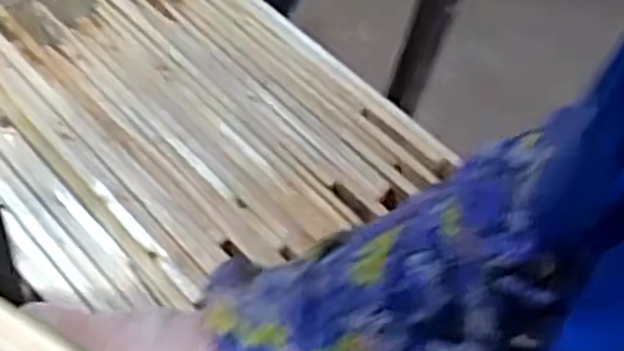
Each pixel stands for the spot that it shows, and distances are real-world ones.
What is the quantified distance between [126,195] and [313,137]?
276mm

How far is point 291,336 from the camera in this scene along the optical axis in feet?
1.546

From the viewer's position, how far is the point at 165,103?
1.002 meters

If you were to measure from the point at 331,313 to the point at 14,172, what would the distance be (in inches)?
18.19

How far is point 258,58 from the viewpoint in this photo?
1070 millimetres

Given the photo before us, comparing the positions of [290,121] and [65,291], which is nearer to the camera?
[65,291]

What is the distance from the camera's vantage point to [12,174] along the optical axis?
79.3cm

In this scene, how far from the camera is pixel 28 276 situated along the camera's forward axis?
2.379ft

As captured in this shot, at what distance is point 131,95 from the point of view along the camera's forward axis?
0.987 m

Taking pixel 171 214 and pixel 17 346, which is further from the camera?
pixel 171 214

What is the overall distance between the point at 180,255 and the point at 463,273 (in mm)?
407

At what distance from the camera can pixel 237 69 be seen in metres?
1.053

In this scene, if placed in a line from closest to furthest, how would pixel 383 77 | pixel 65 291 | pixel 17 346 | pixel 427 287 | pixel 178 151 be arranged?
pixel 427 287
pixel 17 346
pixel 65 291
pixel 178 151
pixel 383 77

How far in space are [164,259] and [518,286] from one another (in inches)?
17.13

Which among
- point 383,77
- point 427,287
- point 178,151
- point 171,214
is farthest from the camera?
point 383,77

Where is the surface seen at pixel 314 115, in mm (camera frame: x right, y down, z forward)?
(0, -72, 1023)

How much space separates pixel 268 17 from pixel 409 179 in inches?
11.96

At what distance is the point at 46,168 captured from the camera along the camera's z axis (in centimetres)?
80.8

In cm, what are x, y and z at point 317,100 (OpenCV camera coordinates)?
(0.3, -9.2, 103.3)

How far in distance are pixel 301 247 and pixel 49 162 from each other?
29.2 centimetres

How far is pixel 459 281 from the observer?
44.3 cm

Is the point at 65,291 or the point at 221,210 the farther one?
the point at 221,210

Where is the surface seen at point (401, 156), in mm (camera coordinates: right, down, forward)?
(102, -20, 997)
